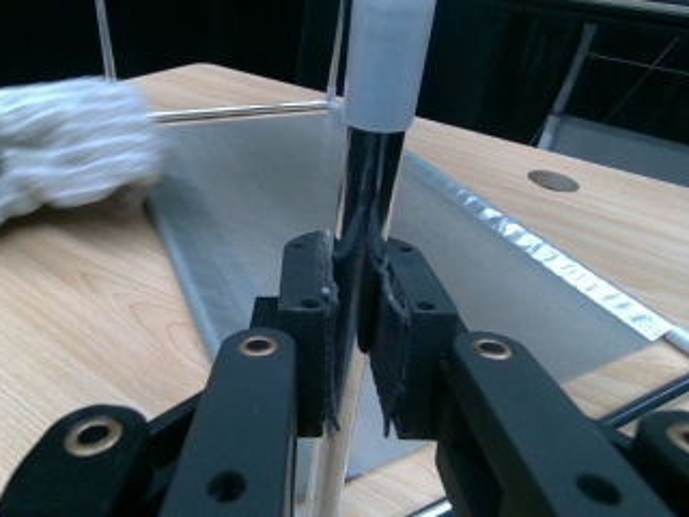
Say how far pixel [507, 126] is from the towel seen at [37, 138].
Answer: 68.7 inches or so.
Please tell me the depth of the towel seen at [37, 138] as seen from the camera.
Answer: Close to 11.1 inches.
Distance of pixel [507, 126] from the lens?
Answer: It's roughly 70.0 inches from the lens.
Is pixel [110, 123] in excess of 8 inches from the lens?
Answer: Yes.
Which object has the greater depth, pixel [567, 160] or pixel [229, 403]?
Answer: Pixel [567, 160] is the farther one.
